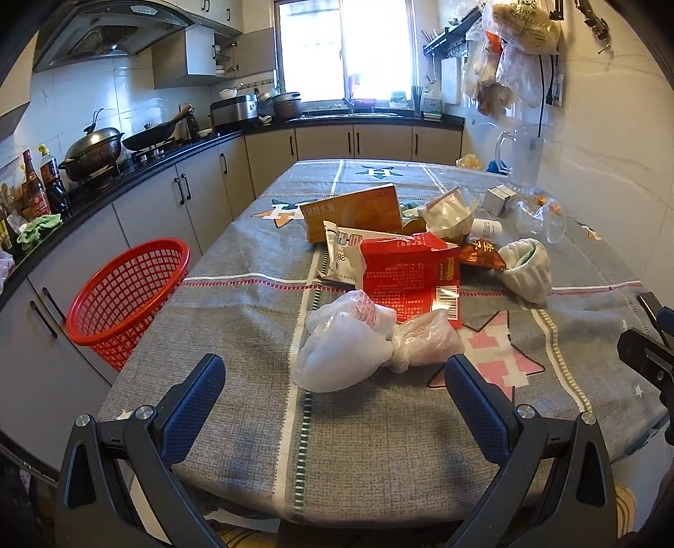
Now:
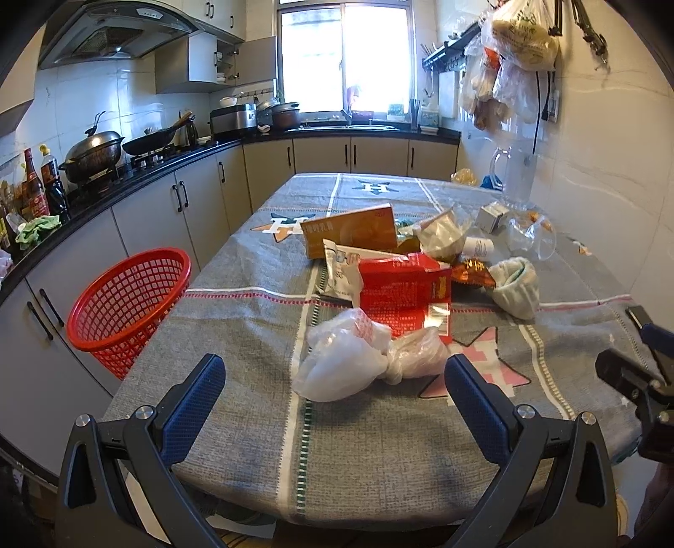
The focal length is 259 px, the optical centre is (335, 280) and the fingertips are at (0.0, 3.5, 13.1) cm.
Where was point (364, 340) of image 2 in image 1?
[366, 324]
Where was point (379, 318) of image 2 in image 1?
[384, 302]
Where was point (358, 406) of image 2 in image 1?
[361, 397]
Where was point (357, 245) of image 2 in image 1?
[359, 227]
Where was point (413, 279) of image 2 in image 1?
[420, 260]
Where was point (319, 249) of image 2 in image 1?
[320, 232]
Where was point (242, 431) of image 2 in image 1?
[237, 425]
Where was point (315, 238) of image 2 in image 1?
[316, 221]
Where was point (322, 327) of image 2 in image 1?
[321, 311]
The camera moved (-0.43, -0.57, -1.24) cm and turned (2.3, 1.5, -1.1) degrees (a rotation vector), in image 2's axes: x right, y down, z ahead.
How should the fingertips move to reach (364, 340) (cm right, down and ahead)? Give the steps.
Same point in image 1: (366, 324)
Lens distortion: small
Corrected for the turn = (366, 324) rotated by (-2.3, -1.5, 1.1) degrees = (358, 335)
Disparity in x = 358 - 364 = -6 px, too small to triangulate
Depth ≈ 14.2 cm
Right of the camera = (x - centre x) * depth / focal length = (364 - 335) * 14.2 / 259 = 1.6 cm
Down from the camera = (y - centre y) * depth / focal length = (340 - 280) * 14.2 / 259 = 3.3 cm
From the fingertips = (right, down, depth) - fingertips = (1.6, 3.3, 14.2) - (0.0, 3.5, 13.1) = (1.6, -0.2, 1.1) cm
Between the fingers? maybe
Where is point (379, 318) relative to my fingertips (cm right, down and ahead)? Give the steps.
Same point in image 1: (384, 302)
Lens distortion: small
Corrected for the turn = (384, 302) rotated by (-2.3, -1.5, 1.1) degrees = (377, 313)
Disparity in y = 313 - 318 = -5 px, too small to triangulate
Depth ≈ 21.3 cm
Right of the camera = (x - centre x) * depth / focal length = (379 - 335) * 21.3 / 259 = 3.6 cm
Down from the camera = (y - centre y) * depth / focal length = (318 - 280) * 21.3 / 259 = 3.1 cm
From the fingertips = (right, down, depth) - fingertips = (3.6, 3.1, 21.3) - (0.0, 3.5, 13.1) = (3.6, -0.4, 8.2) cm
Between the fingers? no
